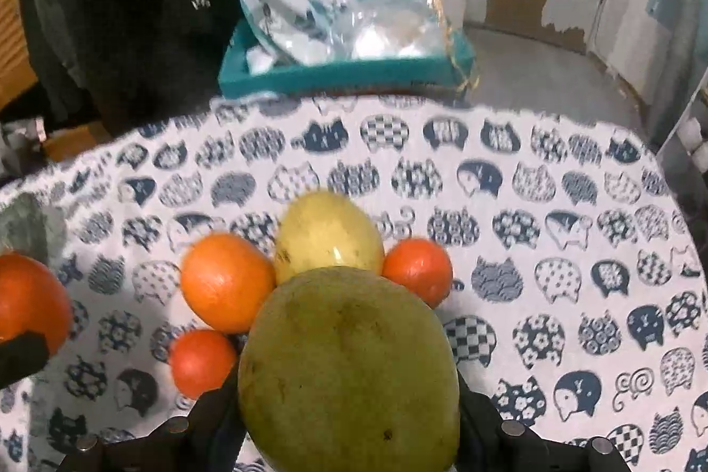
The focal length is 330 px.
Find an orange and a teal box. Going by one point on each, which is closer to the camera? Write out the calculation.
Orange: at (225, 277), depth ≈ 16.9 cm
Teal box: at (404, 72), depth ≈ 36.5 cm
Compare the depths: 16.9 < 36.5
Closer to the camera: orange
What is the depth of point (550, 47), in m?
1.03
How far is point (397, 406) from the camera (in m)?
0.07
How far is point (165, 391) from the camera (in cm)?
19.3
